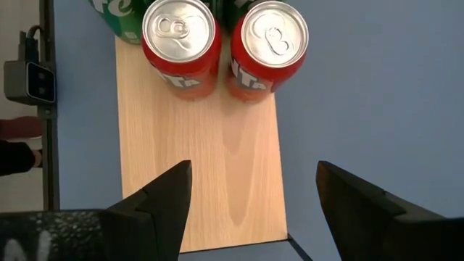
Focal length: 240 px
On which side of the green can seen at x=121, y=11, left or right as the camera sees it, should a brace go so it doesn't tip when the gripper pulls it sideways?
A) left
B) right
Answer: B) right
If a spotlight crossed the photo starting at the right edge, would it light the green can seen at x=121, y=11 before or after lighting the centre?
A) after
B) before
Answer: A) after
